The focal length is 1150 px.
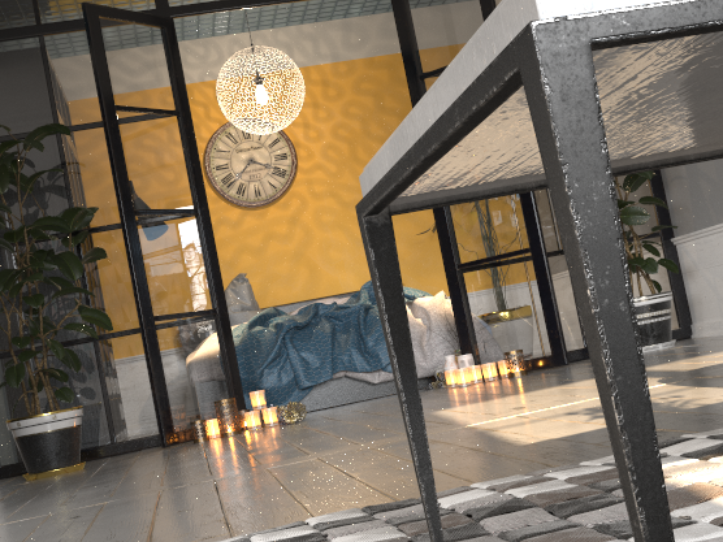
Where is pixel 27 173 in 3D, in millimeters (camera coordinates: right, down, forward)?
(-1797, -526, 6245)

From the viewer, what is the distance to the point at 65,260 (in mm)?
5779

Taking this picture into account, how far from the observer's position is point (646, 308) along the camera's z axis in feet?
20.1

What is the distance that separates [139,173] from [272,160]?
10.4ft

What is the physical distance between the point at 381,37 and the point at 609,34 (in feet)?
29.1

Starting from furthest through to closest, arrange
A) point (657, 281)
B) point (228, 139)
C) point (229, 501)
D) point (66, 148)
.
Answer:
point (228, 139)
point (657, 281)
point (66, 148)
point (229, 501)

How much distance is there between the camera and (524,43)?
0.72 m

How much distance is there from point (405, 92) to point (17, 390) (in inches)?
174

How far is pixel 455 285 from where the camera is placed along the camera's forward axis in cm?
651

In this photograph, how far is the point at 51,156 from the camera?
6273mm

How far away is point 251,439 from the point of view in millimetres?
5103

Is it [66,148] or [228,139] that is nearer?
[66,148]

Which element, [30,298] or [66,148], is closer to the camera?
[30,298]

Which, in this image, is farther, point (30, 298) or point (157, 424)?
point (157, 424)

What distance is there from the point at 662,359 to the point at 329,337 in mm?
2312

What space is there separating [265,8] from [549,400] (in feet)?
18.1

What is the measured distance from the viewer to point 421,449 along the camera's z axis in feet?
4.50

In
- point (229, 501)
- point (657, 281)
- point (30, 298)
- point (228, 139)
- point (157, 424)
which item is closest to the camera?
point (229, 501)

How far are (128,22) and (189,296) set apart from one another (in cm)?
150

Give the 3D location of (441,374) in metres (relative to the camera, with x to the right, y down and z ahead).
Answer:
(0.46, 0.60, 6.66)

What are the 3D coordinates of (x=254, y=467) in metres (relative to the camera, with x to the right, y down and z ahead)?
(-0.33, 0.61, 3.60)

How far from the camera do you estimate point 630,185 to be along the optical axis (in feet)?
21.2

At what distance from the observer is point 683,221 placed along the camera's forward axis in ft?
21.7
